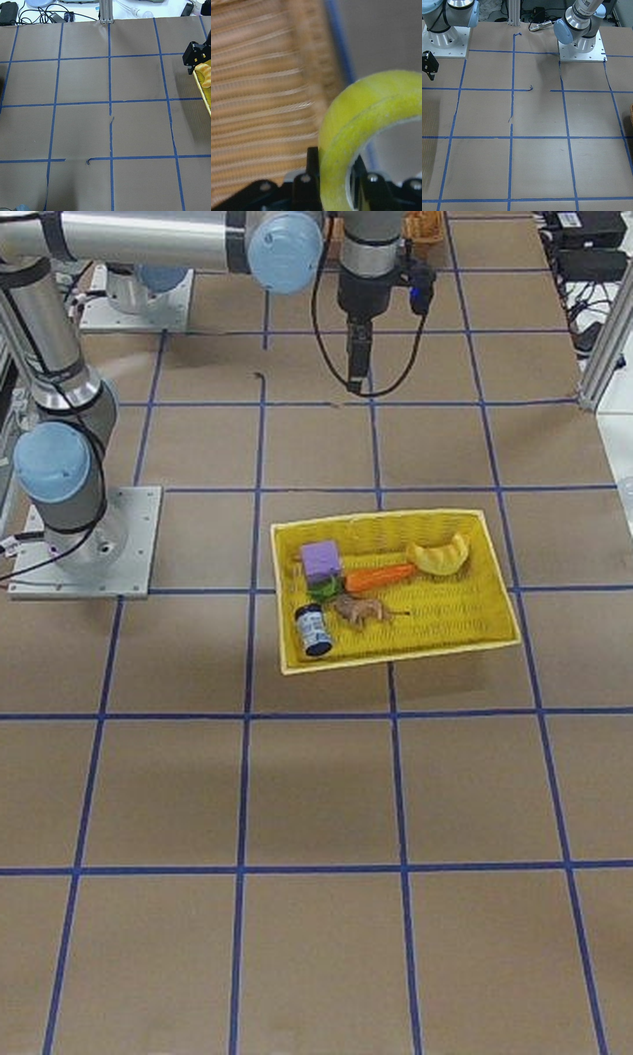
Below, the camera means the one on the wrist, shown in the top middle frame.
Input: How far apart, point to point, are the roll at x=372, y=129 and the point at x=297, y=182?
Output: Somewhere around 5 centimetres.
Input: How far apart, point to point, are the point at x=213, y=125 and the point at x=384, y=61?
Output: Somewhere around 24 centimetres.
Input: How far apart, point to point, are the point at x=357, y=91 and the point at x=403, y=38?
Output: Somewhere around 17 centimetres.
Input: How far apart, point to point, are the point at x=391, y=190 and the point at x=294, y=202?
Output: Somewhere around 4 centimetres.
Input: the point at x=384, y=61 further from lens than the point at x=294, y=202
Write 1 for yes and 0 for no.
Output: 1
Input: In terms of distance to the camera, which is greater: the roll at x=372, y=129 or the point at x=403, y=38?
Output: The point at x=403, y=38, it's more distant.
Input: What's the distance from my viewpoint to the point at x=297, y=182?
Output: That's 11 centimetres.
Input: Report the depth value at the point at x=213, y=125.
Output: About 31 centimetres from the camera.
